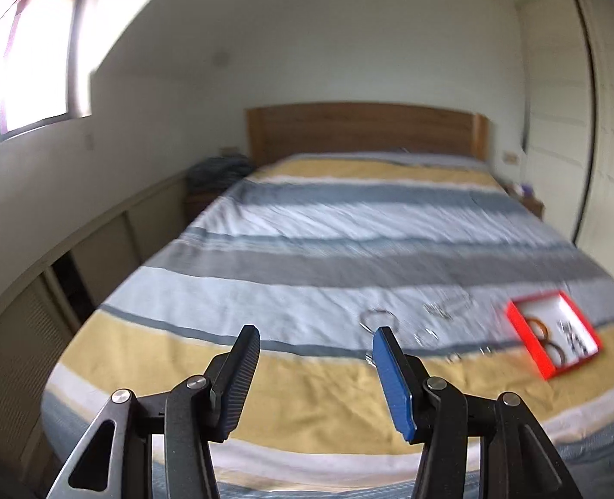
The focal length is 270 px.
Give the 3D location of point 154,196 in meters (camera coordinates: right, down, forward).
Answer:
(-0.976, -0.348, 1.486)

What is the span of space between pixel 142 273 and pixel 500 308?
3.020 feet

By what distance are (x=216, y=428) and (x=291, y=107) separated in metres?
2.021

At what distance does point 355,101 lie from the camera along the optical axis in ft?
5.560

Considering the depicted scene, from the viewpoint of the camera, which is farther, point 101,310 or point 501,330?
point 101,310

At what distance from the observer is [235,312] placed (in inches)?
20.76

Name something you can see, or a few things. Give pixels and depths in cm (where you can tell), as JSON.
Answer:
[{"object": "striped bed", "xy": [310, 237], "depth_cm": 84.1}, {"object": "red-rimmed box", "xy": [521, 328], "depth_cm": 39.3}, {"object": "silver bangle", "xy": [375, 318]}, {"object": "chain", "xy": [447, 306]}]

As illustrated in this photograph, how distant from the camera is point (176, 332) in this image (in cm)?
46.5

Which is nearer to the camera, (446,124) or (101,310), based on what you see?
(101,310)

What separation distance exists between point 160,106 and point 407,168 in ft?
5.437

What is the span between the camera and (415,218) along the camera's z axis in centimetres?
94.1

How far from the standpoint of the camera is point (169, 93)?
4.703 ft

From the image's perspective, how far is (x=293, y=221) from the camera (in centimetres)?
96.8

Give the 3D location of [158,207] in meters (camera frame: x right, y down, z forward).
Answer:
(-0.971, -0.287, 1.530)

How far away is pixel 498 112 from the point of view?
5.053ft

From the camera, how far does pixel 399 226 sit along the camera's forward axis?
872 mm

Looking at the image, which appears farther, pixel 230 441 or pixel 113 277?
pixel 113 277

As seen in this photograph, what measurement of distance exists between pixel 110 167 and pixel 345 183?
128.0cm
